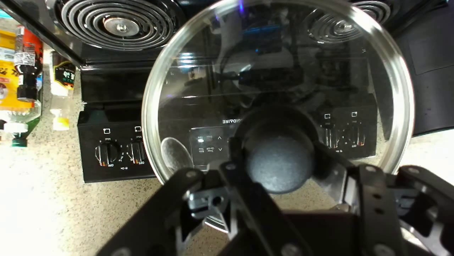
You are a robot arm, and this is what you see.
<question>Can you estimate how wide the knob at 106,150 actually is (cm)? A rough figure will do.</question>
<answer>5 centimeters</answer>
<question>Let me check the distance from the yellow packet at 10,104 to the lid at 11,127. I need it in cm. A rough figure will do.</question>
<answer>6 centimeters</answer>
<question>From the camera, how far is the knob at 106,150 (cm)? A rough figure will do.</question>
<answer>62 centimeters</answer>
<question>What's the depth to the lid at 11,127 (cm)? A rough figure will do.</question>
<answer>58 centimeters</answer>
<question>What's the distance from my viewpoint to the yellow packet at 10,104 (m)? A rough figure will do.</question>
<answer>0.55 meters</answer>
